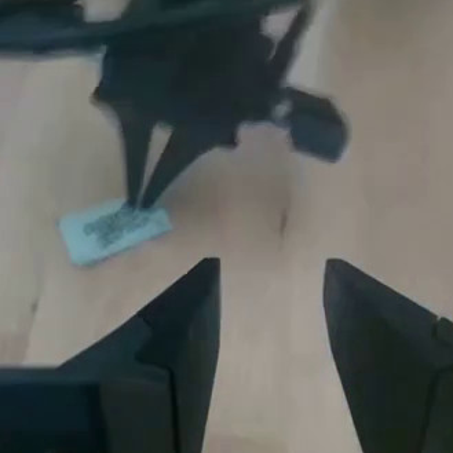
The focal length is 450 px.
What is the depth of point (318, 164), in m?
0.298
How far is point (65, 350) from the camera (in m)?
0.238
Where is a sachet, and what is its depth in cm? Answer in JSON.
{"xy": [114, 230], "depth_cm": 27.1}
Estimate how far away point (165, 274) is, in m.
0.260
